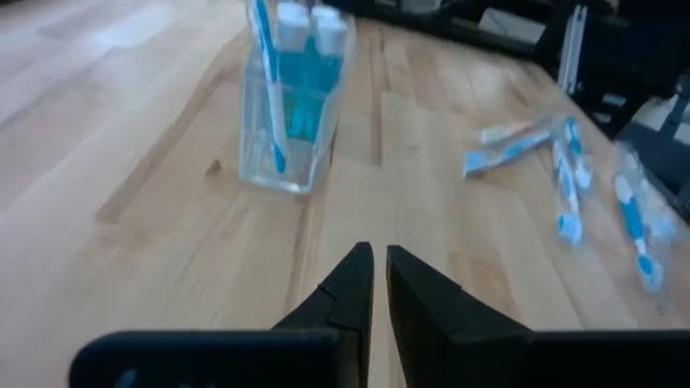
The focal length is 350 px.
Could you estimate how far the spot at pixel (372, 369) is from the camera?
roughly 19.1 cm

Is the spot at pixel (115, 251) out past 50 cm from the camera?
no

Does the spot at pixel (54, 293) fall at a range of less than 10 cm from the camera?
no

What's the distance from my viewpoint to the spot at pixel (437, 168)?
roughly 37.8 cm

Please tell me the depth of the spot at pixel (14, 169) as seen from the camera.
roughly 23.8 cm

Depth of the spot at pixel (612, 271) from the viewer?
roughly 31.1 cm

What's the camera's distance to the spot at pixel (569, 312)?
roughly 25.9 cm

